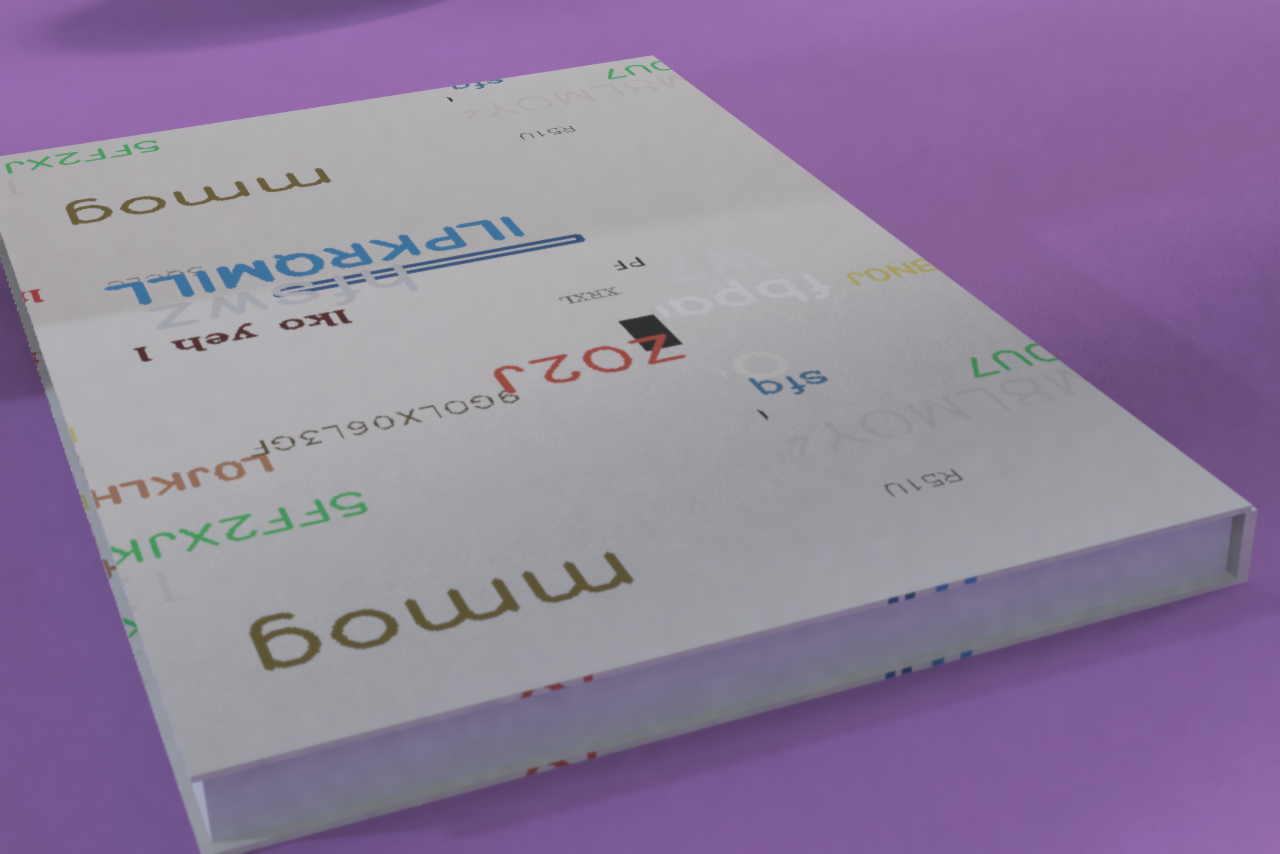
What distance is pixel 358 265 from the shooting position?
373 mm

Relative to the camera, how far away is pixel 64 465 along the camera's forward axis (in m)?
0.337

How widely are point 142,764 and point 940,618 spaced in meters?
0.107

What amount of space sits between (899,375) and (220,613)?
11.6cm

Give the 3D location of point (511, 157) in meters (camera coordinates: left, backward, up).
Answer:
(0.026, -0.418, 0.054)

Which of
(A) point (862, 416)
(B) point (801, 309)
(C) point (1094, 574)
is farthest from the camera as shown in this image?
(B) point (801, 309)

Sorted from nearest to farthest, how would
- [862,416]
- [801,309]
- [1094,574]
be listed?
[1094,574]
[862,416]
[801,309]

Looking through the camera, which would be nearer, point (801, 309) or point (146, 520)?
point (146, 520)

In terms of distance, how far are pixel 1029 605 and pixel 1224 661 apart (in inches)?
1.06

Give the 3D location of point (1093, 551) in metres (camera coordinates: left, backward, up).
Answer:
(-0.062, -0.284, -0.017)

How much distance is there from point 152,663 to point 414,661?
34 mm

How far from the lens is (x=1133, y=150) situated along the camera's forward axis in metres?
0.449

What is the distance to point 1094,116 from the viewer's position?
46.8 cm

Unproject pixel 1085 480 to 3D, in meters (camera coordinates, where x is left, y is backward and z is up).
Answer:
(-0.064, -0.299, -0.008)

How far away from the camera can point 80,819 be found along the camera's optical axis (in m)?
0.258

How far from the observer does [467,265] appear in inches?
14.64

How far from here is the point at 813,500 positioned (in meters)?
0.296

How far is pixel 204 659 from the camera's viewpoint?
0.869 ft

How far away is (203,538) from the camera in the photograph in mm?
291

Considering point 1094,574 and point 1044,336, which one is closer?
point 1094,574

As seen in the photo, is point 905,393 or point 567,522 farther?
point 905,393

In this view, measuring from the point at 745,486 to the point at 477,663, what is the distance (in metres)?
0.056

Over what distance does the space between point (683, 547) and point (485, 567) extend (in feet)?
0.090
